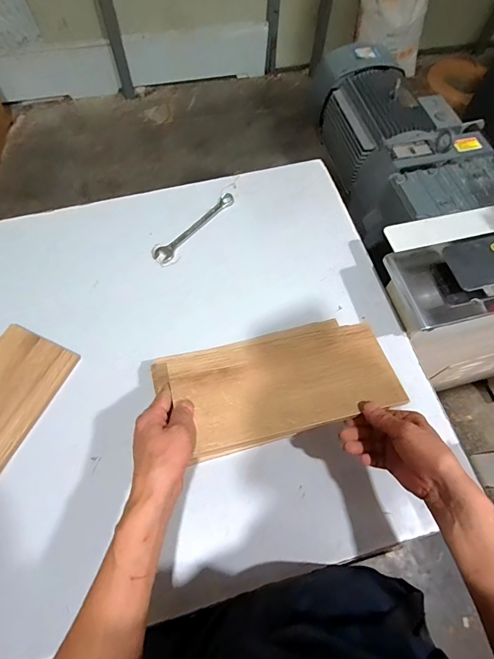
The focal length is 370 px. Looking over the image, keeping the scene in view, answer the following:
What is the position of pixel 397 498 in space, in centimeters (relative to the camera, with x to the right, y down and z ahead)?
(21.1, 23.8, 52.5)

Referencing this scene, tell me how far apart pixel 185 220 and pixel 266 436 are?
18.27 inches

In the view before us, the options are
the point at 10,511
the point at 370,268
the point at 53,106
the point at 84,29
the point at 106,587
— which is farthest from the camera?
the point at 53,106

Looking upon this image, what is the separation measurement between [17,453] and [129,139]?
6.984 feet

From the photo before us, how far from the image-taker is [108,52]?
7.213 ft

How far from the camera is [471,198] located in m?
0.69

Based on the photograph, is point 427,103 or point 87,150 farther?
point 87,150

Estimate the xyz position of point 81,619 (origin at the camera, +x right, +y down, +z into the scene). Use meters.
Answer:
(-0.147, 0.258, 0.332)

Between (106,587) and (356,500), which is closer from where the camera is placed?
(106,587)

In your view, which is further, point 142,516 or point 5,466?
point 5,466

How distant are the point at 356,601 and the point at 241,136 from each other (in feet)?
7.63

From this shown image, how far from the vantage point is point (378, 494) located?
0.53 metres

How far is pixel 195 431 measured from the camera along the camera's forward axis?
45.8cm

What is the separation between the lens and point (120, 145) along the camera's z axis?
2.18 meters

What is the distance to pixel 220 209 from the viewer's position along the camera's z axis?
2.422 feet

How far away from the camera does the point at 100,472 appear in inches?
22.20

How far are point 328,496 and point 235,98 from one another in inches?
97.66

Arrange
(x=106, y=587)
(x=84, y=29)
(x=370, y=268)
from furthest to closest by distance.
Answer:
(x=84, y=29)
(x=370, y=268)
(x=106, y=587)

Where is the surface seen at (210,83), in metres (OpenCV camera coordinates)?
(-0.222, -1.506, 2.289)

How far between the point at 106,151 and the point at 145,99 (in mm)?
525

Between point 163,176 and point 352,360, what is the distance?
6.514 ft

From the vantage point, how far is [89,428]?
0.57 meters

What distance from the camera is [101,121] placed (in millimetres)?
2254
